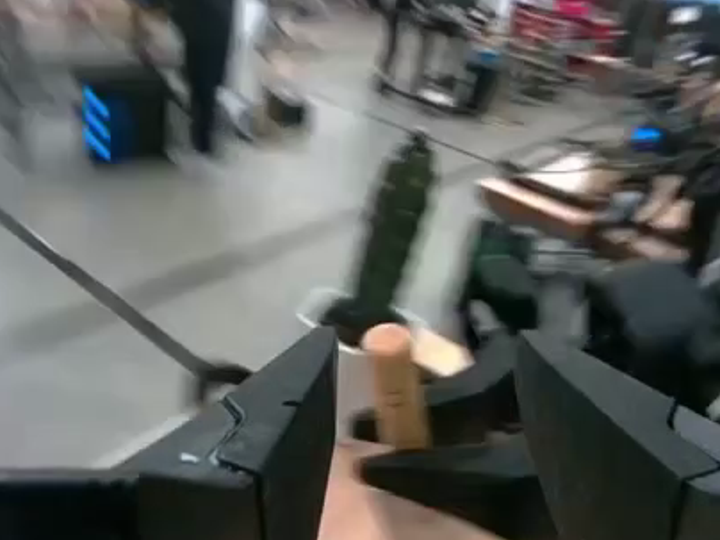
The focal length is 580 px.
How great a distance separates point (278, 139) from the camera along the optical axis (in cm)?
448.5

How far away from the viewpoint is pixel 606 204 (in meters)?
1.818

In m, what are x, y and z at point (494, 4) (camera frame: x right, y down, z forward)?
(1.215, -2.399, 5.131)

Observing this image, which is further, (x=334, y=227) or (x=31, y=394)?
(x=334, y=227)

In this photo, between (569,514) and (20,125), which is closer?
(569,514)

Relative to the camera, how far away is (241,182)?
3664mm

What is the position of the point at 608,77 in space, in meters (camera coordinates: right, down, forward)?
(2.166, -1.678, 4.938)

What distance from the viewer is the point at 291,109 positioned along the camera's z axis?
4524mm

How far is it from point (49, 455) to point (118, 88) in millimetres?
2203

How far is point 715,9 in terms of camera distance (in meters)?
4.367

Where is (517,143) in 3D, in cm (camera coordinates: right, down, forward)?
(141.1, -113.4, 511.7)

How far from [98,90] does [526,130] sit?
382.2 centimetres

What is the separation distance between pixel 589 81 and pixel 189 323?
429.0 centimetres

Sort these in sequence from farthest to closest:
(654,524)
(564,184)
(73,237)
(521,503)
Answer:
1. (73,237)
2. (564,184)
3. (521,503)
4. (654,524)

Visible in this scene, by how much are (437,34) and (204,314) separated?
416.4cm

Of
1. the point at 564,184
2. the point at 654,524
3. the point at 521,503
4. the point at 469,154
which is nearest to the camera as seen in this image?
the point at 654,524

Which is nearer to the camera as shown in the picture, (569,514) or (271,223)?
(569,514)

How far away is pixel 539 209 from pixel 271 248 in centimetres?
161.4

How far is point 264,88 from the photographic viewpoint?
14.801 ft

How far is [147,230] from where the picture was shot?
9.360 ft

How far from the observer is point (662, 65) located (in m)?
4.718

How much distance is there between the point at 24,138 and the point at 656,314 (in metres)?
3.967

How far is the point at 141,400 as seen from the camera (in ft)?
6.098
